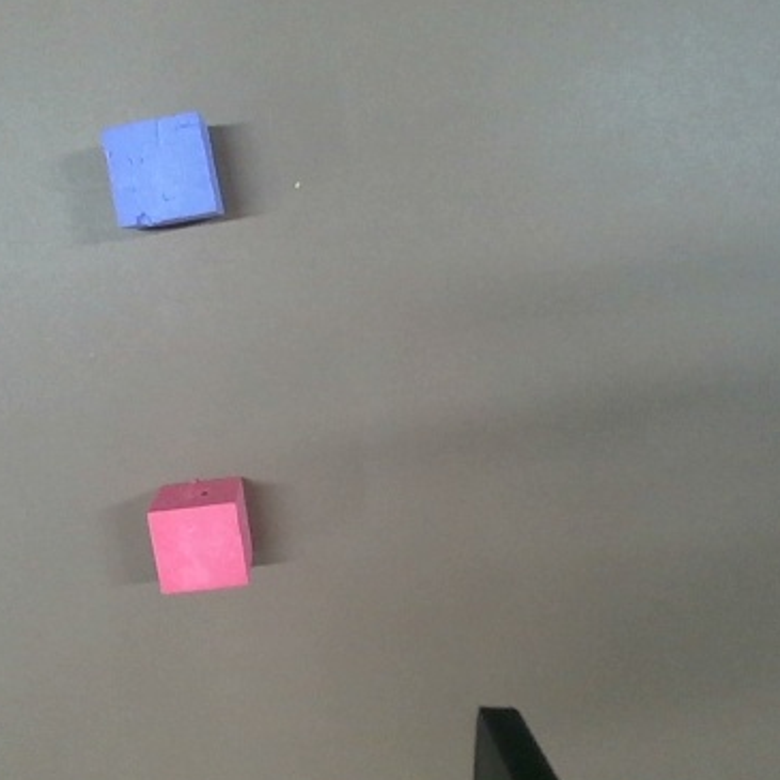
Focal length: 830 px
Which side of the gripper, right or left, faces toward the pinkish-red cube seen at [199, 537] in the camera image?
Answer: Left
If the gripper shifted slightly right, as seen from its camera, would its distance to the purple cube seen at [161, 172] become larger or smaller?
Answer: Larger
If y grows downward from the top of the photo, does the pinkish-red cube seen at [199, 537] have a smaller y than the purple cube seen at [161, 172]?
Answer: No
